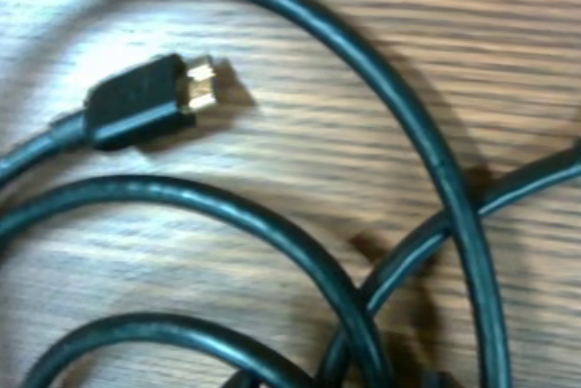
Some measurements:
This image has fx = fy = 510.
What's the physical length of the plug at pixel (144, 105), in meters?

around 0.026 meters

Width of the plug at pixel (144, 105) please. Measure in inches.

Around 0.6 inches, I'd say.

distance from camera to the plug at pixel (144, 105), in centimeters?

Looks like 9.5 centimeters.

